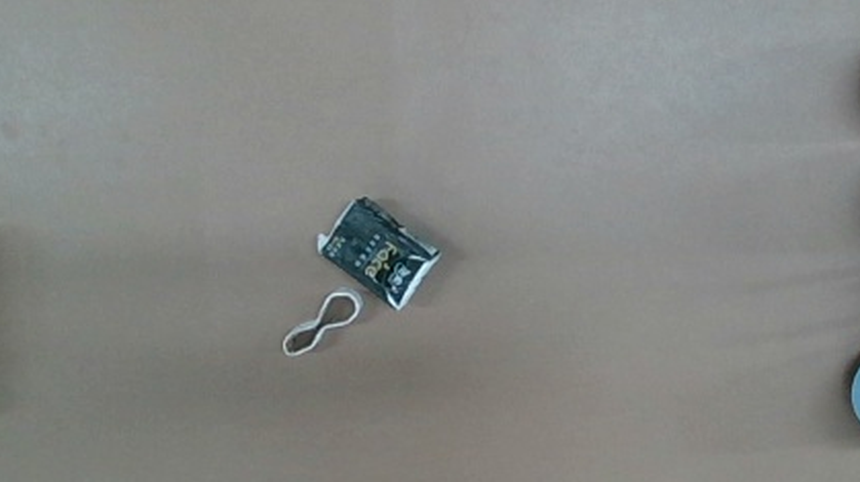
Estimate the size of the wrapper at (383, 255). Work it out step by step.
Real size ≈ 7.7 cm
Endpoints: (336, 221), (419, 281)
Apparent size = √((419 − 336)² + (281 − 221)²) = 102 px
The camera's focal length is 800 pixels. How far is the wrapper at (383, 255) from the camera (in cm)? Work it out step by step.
Distance = focal length × real size ÷ apparent size = 800 × 7.7 ÷ 102 = 60.4 cm
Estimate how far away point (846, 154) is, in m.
0.600
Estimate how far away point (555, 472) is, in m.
0.647
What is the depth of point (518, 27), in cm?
59.1
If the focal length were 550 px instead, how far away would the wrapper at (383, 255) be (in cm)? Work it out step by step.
Distance = focal length × real size ÷ apparent size = 550 × 7.7 ÷ 102 = 41.5 cm
